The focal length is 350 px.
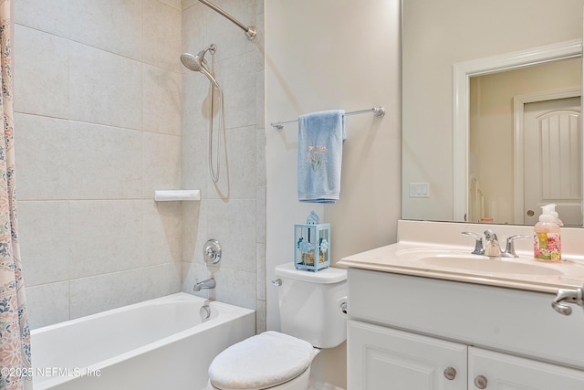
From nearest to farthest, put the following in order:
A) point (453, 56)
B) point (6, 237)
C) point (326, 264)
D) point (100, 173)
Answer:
point (6, 237) < point (453, 56) < point (326, 264) < point (100, 173)

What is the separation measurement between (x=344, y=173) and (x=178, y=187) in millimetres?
1263

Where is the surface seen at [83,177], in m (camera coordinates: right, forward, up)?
(-1.16, 1.92, 0.10)

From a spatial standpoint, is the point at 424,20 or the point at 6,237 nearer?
the point at 6,237

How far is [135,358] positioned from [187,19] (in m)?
2.10

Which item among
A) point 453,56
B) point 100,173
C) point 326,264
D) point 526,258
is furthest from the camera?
point 100,173

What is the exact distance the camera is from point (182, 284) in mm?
2412

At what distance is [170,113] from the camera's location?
2.36m

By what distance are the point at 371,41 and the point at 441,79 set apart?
37 cm

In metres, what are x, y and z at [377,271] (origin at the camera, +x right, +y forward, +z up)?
(0.26, 1.06, -0.23)

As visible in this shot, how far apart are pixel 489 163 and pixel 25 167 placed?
6.92ft

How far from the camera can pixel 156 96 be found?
7.47 ft

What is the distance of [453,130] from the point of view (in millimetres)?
1439

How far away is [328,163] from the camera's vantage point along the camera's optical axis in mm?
1604

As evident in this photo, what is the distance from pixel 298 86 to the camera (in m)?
1.86

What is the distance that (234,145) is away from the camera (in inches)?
83.8

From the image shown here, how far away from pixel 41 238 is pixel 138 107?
3.05 ft

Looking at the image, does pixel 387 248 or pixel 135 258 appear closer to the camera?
pixel 387 248

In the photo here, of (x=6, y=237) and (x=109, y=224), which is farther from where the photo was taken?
(x=109, y=224)

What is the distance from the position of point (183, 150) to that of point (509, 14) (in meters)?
1.95

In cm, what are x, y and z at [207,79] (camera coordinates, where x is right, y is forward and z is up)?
(-55, 226, 75)

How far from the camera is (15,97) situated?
1.66 metres

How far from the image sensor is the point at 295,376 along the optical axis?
4.42ft
